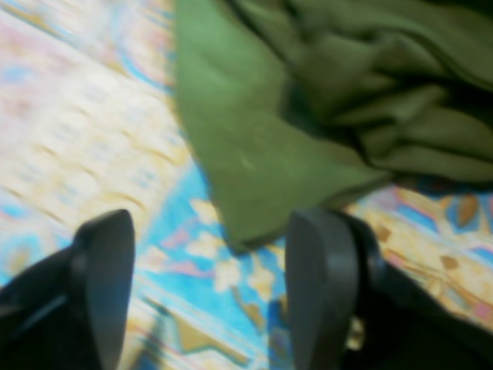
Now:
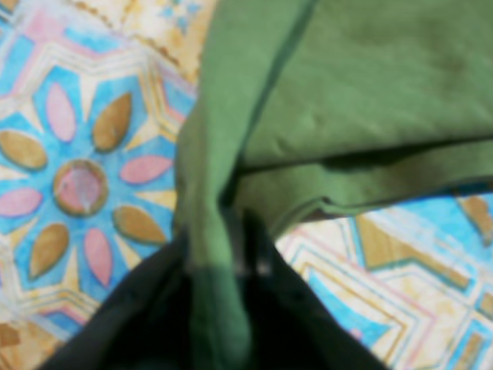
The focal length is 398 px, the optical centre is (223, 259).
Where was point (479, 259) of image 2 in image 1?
[257, 344]
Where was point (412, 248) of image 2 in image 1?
[210, 338]
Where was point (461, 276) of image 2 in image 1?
[243, 356]
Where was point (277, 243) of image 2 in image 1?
[121, 336]
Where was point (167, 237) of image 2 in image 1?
hidden
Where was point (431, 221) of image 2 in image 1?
[223, 319]
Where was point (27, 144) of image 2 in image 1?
out of view
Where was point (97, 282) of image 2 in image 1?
out of view
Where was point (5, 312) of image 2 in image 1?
out of view
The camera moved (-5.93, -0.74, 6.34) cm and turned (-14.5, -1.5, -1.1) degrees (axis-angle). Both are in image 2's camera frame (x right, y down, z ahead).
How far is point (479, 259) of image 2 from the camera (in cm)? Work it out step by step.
Same point in image 1: (257, 344)
Lens distortion: small
Corrected for the turn = (257, 344) rotated by (14.5, 1.5, 1.1) degrees = (266, 243)
Parallax in x = 266 - 479 = -213 px
Pixels from centre = 266 - 223 = 43 px
Depth = (focal length * move right - pixels from centre * move ahead) / parallax = (398 * (-5.93) - 43 * 6.34) / (-213) = (-2360.14 - 272.62) / (-213) = -2632.76 / (-213) = 12.4 cm
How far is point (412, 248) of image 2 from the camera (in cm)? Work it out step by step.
Same point in image 1: (210, 338)
Lens distortion: small
Corrected for the turn = (210, 338) rotated by (14.5, 1.5, 1.1) degrees = (220, 236)
Parallax in x = 220 - 412 = -192 px
Pixels from centre = 220 - 223 = -3 px
Depth = (focal length * move right - pixels from centre * move ahead) / parallax = (398 * (-5.93) - (-3) * 6.34) / (-192) = (-2360.14 - (-19.02)) / (-192) = -2341.12 / (-192) = 12.2 cm
